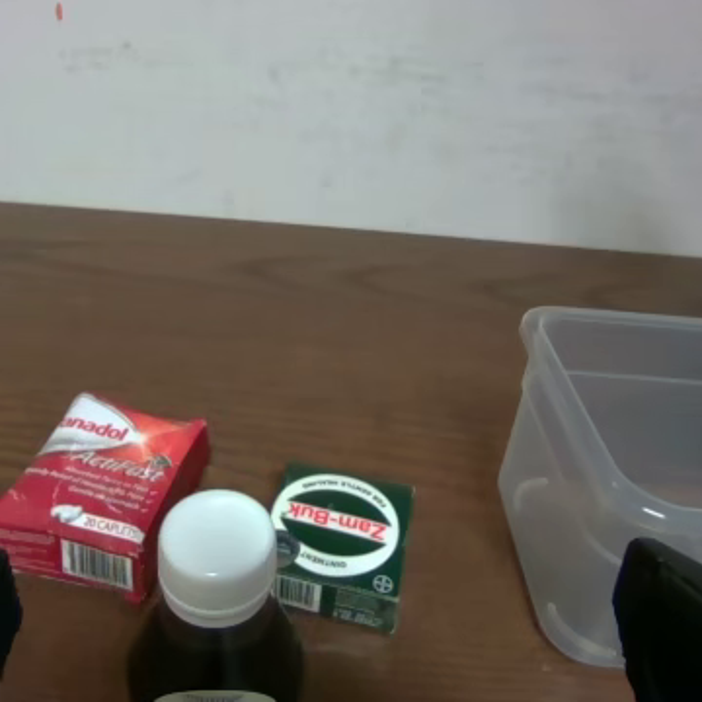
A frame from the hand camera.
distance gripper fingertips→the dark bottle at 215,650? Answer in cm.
Approximately 8.5 cm.
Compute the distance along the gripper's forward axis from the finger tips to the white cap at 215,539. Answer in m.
0.051 m or so.
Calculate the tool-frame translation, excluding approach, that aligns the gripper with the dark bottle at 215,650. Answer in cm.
In the gripper's own frame, pointing the fingers straight at the dark bottle at 215,650 calls for a shift of 2.2 cm left and 7.0 cm down.
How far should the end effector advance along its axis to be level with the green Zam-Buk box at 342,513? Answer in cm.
That'd be 14.9 cm.
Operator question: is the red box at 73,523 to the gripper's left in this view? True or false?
True
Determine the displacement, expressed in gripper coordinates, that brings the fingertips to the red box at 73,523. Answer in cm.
In the gripper frame, the offset from the fingertips to the red box at 73,523 is 9.1 cm left, 10.1 cm down and 12.6 cm forward.
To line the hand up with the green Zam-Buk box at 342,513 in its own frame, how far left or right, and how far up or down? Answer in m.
Move the gripper 0.019 m right and 0.115 m down.
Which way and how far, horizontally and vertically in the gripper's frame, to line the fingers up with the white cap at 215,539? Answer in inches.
In the tool frame, pointing the fingers straight at the white cap at 215,539 calls for a shift of 0.8 in left and 1.6 in down.
